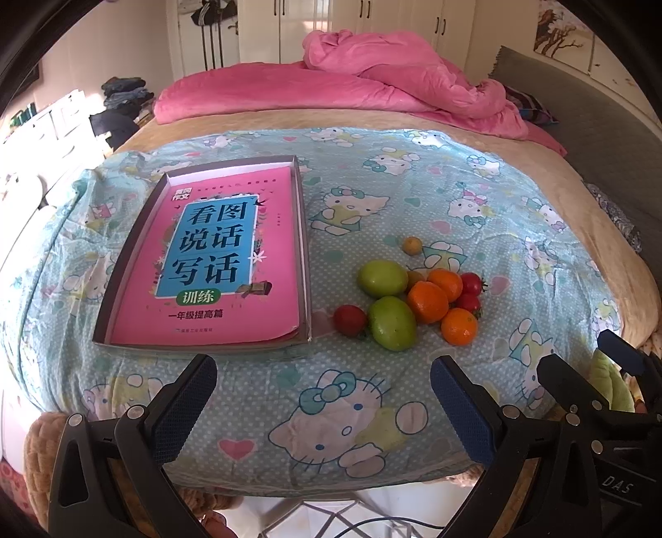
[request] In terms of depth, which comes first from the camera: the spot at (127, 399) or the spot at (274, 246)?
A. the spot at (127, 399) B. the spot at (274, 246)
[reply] A.
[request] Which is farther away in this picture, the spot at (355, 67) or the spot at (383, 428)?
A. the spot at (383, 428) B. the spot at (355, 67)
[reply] B.
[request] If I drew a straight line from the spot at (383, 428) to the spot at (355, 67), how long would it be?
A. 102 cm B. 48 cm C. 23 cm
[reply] A.
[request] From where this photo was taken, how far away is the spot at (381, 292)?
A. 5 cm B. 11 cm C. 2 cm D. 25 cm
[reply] D.
